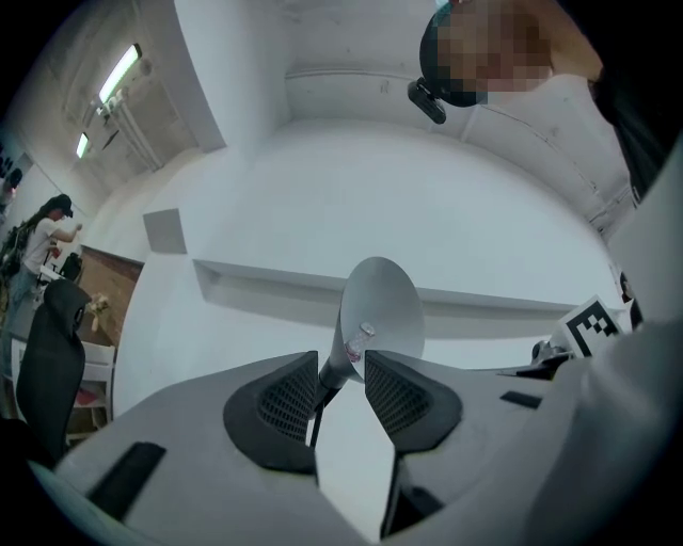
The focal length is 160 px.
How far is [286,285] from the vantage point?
678mm

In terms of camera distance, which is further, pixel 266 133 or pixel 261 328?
pixel 266 133

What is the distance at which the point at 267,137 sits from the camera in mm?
979

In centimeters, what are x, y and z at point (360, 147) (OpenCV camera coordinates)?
(11.0, -81.2, 88.8)

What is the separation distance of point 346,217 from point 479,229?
24.73 inches

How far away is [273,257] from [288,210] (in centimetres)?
23.3

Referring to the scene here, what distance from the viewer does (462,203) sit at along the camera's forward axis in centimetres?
68.1

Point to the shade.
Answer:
(381, 309)

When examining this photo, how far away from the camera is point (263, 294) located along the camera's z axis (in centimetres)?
66.3

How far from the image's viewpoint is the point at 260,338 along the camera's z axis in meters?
0.58

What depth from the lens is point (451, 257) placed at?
1.786 ft

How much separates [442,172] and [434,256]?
2.171 ft

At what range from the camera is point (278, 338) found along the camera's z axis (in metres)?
0.59

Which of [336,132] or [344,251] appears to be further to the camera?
[336,132]

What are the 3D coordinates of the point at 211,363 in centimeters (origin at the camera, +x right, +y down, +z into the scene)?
(-56.9, 39.4, 52.8)

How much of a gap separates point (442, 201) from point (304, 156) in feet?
2.71

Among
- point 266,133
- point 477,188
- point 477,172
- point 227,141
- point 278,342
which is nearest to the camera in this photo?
point 278,342

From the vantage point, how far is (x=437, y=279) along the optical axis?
1.665ft
